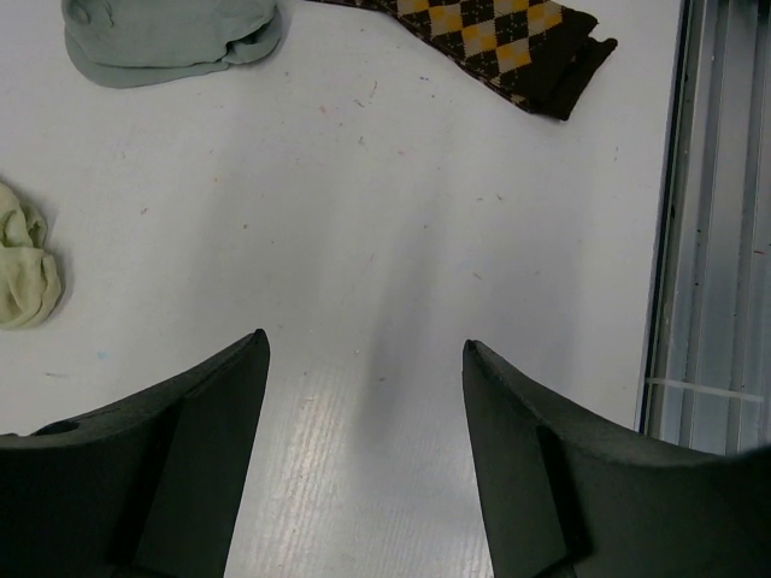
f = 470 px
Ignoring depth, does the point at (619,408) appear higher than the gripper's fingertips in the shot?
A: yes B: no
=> B
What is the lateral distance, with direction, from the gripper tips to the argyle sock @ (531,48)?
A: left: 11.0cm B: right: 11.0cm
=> B
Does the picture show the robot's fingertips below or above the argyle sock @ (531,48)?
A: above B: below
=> B
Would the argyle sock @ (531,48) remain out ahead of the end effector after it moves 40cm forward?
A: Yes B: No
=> B
